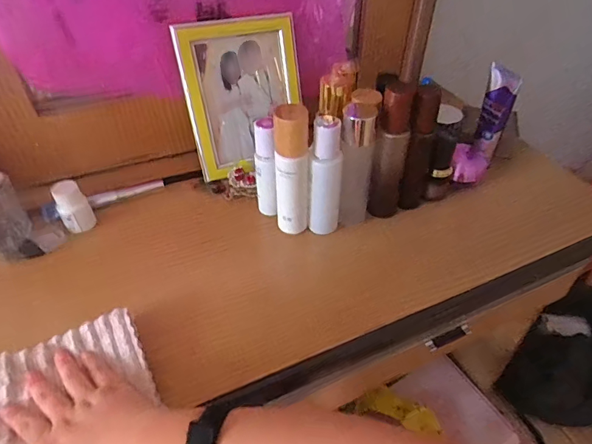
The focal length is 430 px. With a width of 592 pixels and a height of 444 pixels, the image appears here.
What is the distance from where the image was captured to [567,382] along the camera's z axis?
1.014m

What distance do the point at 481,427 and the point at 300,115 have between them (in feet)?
2.692

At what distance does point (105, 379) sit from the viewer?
0.405 meters

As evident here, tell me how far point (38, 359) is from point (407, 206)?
1.592 feet

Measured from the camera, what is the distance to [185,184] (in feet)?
2.141

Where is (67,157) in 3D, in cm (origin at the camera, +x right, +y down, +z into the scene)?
(-33.1, -9.4, 63.2)

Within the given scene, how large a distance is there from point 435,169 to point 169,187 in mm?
394

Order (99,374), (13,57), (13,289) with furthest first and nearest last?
(13,289) > (13,57) > (99,374)

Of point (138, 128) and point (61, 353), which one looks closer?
point (61, 353)

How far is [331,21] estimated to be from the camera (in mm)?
625

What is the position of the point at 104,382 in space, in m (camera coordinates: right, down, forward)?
(-0.177, 0.149, 0.403)

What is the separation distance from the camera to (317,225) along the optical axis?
0.581 m

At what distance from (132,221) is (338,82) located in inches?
13.33

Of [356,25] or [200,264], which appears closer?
[200,264]

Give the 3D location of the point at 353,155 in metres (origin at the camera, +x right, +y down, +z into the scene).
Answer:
(0.071, -0.083, 0.526)

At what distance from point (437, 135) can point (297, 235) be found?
0.753 ft

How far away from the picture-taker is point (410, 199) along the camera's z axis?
0.613 meters

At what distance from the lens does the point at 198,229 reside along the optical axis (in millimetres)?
602

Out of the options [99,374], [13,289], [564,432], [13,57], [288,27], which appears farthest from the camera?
[564,432]

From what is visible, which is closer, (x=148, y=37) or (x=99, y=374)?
(x=99, y=374)

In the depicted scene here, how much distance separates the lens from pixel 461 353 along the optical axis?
997 mm

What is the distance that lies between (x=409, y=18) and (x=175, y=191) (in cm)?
47.8

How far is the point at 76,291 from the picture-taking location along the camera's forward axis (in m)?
0.572
